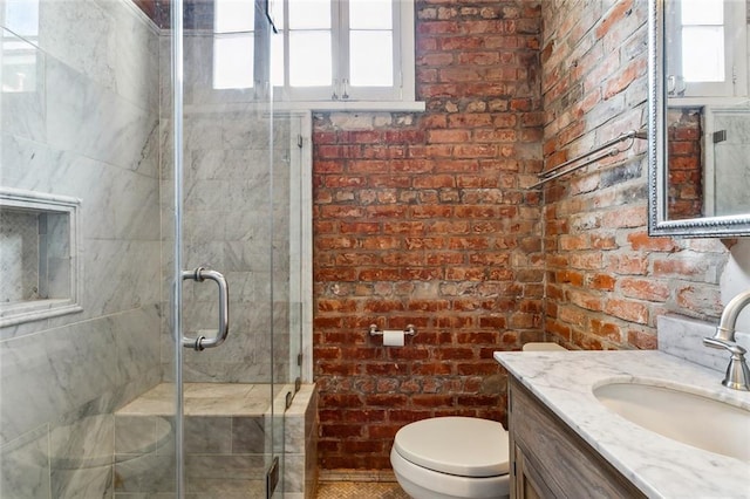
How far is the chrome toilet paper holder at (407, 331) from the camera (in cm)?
187.1
